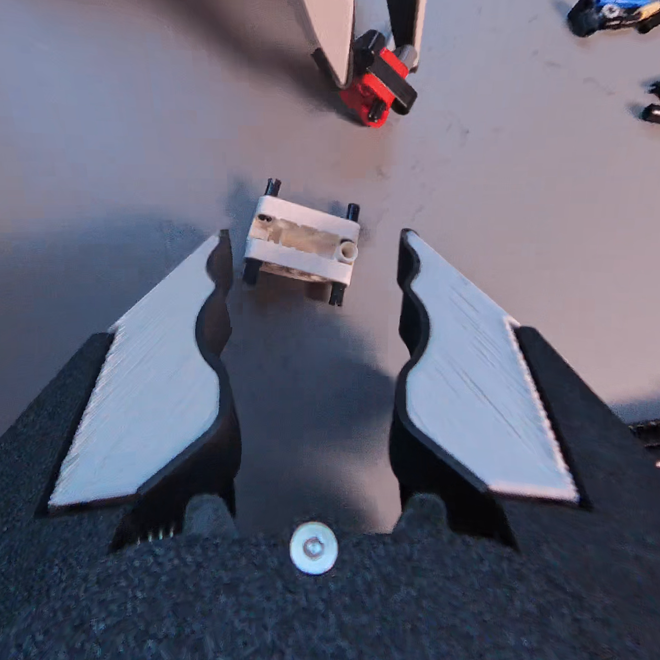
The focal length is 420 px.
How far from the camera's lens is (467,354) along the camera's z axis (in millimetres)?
88

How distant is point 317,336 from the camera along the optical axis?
0.16m

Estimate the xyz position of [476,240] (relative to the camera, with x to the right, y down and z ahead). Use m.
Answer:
(0.058, -0.037, 0.167)

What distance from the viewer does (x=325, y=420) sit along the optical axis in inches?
6.08

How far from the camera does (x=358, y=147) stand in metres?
0.17

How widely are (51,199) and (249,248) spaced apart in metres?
0.09

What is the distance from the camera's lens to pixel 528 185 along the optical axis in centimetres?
17.2

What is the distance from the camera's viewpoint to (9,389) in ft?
0.48

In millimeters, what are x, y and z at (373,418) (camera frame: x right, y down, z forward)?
(15, 30, 156)

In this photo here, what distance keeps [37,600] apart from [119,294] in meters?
0.12

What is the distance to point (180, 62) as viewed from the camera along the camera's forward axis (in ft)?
0.55

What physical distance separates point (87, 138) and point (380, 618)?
0.614 ft

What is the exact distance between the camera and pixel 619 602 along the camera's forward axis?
56mm

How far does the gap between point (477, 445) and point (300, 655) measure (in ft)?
0.13

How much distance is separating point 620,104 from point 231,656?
234mm

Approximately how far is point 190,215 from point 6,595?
0.13 m

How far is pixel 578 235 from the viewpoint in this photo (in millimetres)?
170

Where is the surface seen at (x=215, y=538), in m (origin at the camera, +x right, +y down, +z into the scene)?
(-0.014, 0.025, 0.056)
